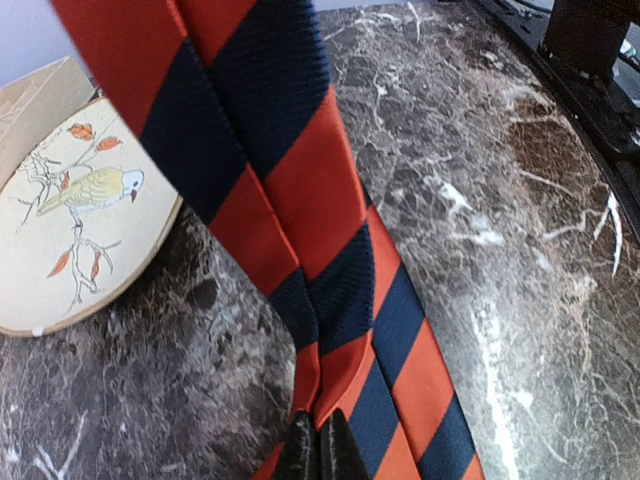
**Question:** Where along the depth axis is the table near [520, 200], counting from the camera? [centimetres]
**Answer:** 15.9 centimetres

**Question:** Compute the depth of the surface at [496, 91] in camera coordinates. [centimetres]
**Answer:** 20.2 centimetres

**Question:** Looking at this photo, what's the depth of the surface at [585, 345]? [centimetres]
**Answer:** 11.7 centimetres

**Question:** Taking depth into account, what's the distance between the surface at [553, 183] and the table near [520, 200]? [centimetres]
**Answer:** 2.9 centimetres

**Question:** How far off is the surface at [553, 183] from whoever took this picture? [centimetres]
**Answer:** 16.0 centimetres

